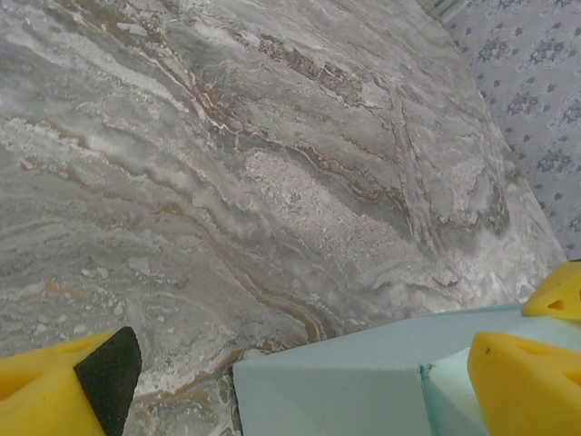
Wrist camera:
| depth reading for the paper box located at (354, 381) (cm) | 11.7 |
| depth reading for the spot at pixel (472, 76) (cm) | 61.3 |
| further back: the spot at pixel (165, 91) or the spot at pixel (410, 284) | spot at pixel (410, 284) |
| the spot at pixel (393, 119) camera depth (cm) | 37.0 |
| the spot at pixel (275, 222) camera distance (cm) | 22.1 |
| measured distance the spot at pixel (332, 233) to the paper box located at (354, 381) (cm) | 13.9 |
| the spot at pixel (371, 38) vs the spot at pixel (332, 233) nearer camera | spot at pixel (332, 233) |
